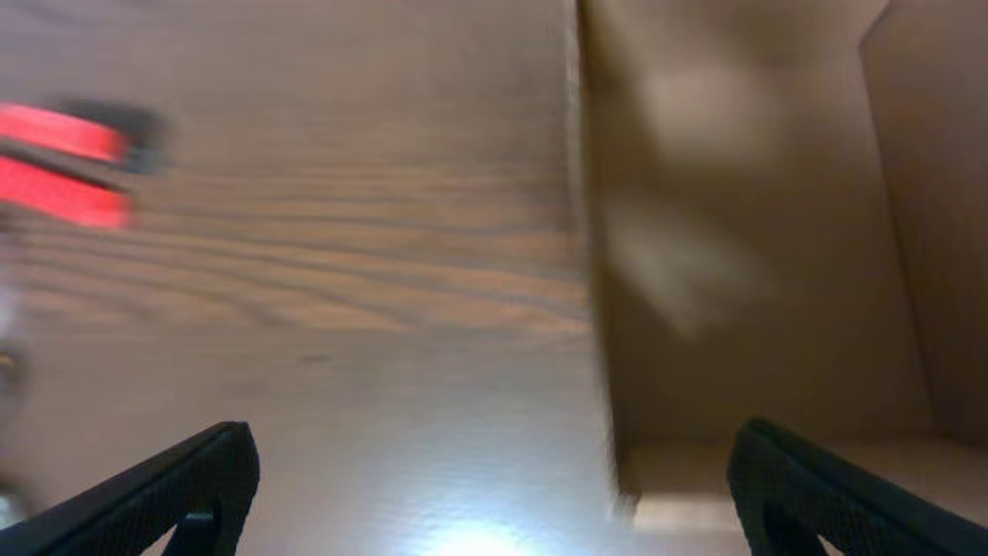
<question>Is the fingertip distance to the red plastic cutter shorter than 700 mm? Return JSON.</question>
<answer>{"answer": true}</answer>
